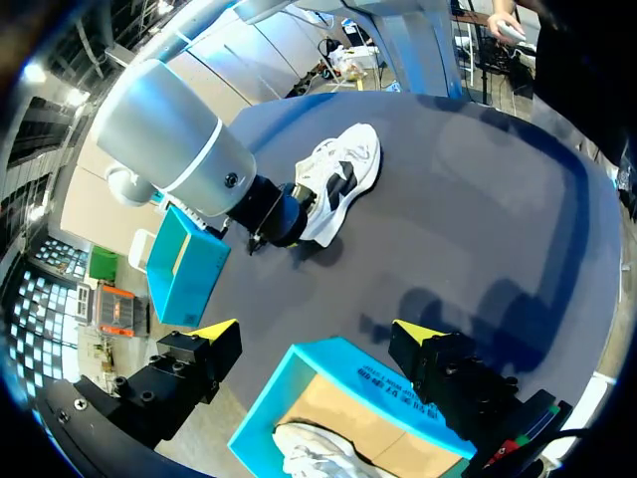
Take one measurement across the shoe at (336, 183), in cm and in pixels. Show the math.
Actual size ≈ 12.7 cm
Opposite edges: (304, 159), (356, 197)
Size in the image = √((356 - 304)² + (197 - 159)²) = 64 px
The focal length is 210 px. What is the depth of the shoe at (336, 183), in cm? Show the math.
Depth = focal length · actual size / size in the image = 210 · 12.7 / 64 = 41.7 cm
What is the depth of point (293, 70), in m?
2.023
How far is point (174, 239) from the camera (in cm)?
75.5
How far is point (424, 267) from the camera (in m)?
0.323
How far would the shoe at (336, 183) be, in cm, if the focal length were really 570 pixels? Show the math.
Depth = focal length · actual size / size in the image = 570 · 12.7 / 64 = 113.1 cm
